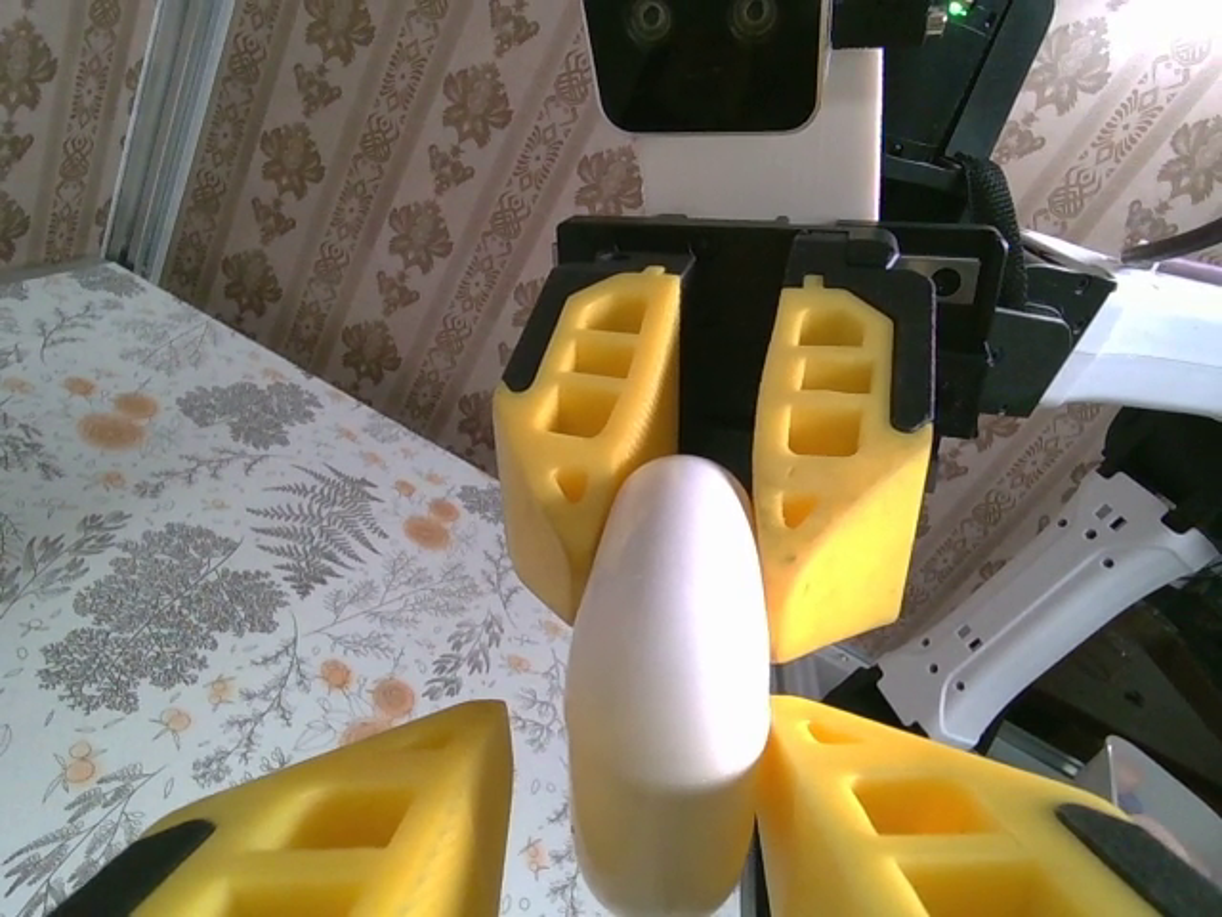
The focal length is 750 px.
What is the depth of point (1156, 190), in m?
0.620
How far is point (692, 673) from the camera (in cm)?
7.2
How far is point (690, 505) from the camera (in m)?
0.089
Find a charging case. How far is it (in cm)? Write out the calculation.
Location: (667, 669)
Endpoints: (566, 686), (768, 686)
Size in the image = 768 - 566 = 202 px
Actual size ≈ 2.1 cm
Distance from the camera = focal length · actual size / size in the image = 750 · 2.1 / 202 = 7.8 cm
